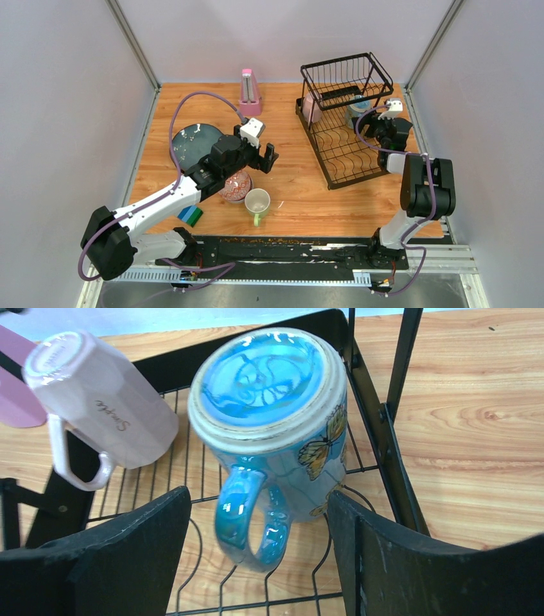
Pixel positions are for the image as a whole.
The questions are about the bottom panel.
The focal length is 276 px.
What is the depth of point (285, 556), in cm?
23.1
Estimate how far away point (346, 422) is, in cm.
15.1
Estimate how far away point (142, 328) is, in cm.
44.9
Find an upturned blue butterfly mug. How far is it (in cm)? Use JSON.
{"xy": [269, 417], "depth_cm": 12.5}
